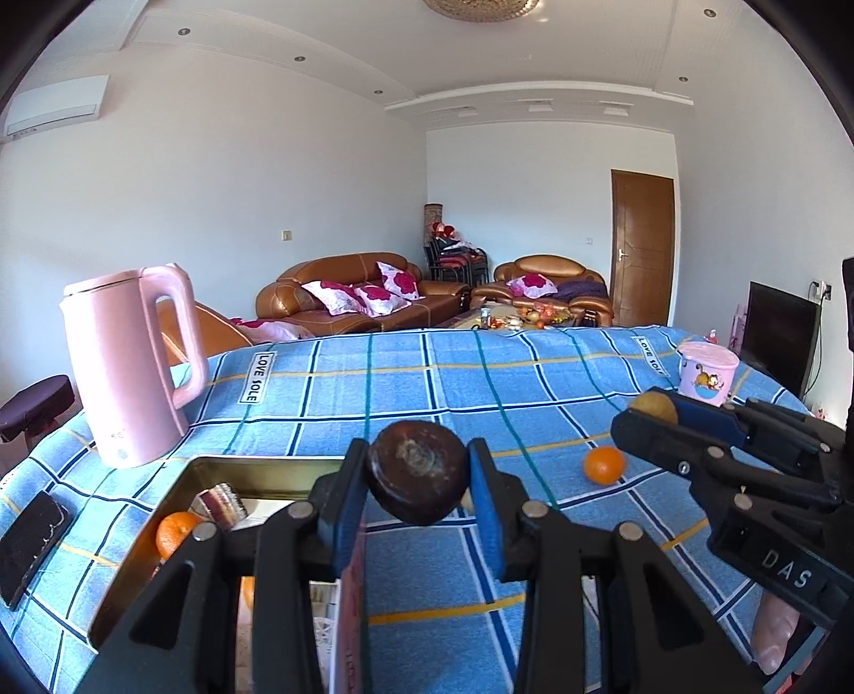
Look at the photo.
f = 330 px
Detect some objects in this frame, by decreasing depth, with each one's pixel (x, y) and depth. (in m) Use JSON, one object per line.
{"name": "brown leather sofa", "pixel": [560, 270], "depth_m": 3.444}
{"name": "white pink floral pillow", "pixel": [530, 285], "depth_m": 3.251}
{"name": "white pink floral pillow", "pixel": [402, 283], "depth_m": 3.105}
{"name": "white pink floral pillow", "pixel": [378, 301], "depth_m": 2.558}
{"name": "white pink floral pillow", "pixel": [339, 298], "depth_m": 2.271}
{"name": "brown leather sofa", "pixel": [285, 298], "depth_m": 2.247}
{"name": "white pink floral pillow", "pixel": [259, 331], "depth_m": 1.353}
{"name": "brown leather sofa", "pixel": [218, 335], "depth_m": 0.985}
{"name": "orange fruit", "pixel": [603, 465], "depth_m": 0.243}
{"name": "wrapped snack cake", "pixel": [220, 504], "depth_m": 0.195}
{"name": "orange fruit", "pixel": [175, 527], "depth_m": 0.153}

